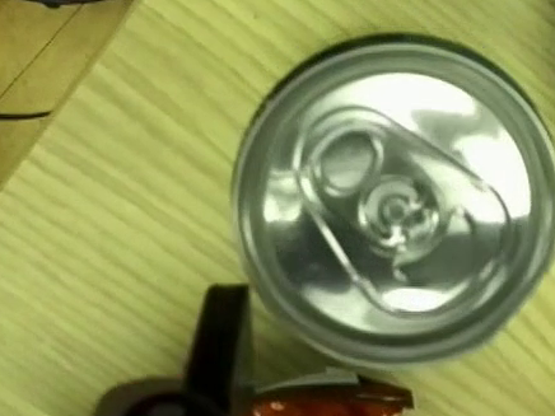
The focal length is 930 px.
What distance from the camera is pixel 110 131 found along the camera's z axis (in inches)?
10.12

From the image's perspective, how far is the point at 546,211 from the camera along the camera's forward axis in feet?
0.494

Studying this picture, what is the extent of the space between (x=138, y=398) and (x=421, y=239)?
56 mm

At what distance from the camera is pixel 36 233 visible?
26.4 centimetres

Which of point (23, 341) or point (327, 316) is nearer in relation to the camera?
point (327, 316)

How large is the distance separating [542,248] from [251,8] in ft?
0.408

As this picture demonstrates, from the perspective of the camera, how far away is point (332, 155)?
150 mm

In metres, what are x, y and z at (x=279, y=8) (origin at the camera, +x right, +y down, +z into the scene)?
(0.001, -0.053, 0.248)

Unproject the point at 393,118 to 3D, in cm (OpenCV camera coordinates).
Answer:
(1.9, -1.4, 14.8)

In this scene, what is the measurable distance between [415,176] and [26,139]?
906 mm

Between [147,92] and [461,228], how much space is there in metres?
0.128

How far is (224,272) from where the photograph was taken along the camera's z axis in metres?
0.263

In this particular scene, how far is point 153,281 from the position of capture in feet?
0.869

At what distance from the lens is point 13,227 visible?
0.866ft

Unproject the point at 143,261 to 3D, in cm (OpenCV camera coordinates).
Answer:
(-3.7, 1.5, 26.4)

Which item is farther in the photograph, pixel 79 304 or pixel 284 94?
pixel 79 304

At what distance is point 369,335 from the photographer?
6.12 inches

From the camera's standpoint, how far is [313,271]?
154mm

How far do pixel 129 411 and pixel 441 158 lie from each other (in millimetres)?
65
